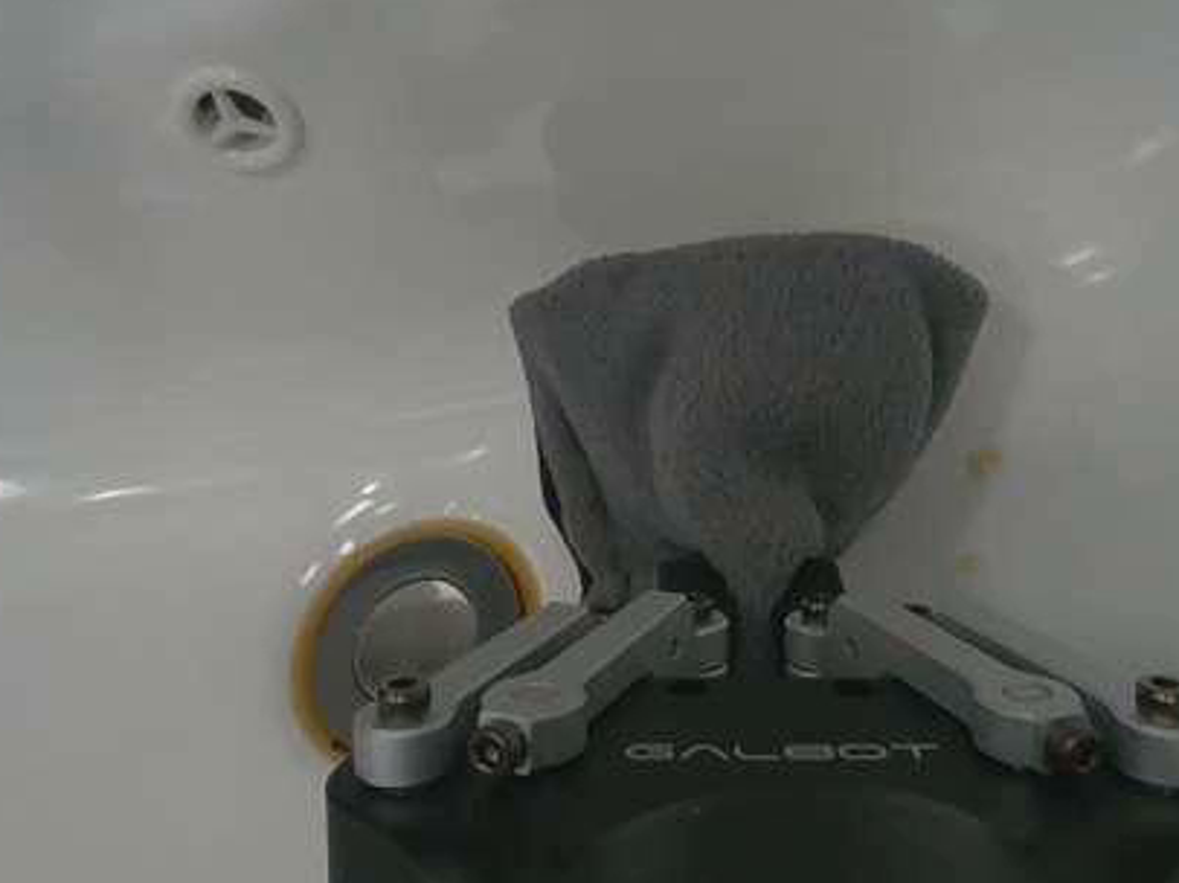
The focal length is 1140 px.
**The drain near (230, 114): how wide?
A) 28mm
B) 77mm
C) 126mm
D) 46mm**
A

**depth of the drain near (230, 114)
A) 261mm
B) 175mm
C) 117mm
D) 78mm**
A

**What's the z-distance of the small dark grey cloth towel near (741, 396) from the camera?
A) 324mm
B) 178mm**
B

